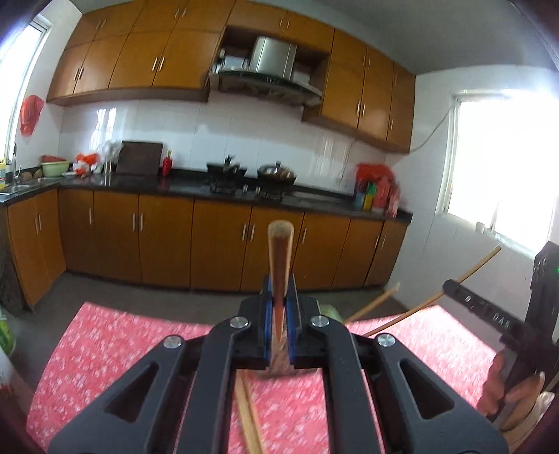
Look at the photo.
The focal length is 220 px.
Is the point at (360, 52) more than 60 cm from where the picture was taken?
Yep

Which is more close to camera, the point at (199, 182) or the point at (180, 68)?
point at (180, 68)

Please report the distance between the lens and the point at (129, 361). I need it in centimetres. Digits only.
28

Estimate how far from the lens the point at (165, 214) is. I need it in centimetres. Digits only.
123

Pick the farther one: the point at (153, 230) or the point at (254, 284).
point at (254, 284)

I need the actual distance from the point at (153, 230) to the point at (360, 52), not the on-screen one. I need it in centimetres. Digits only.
227

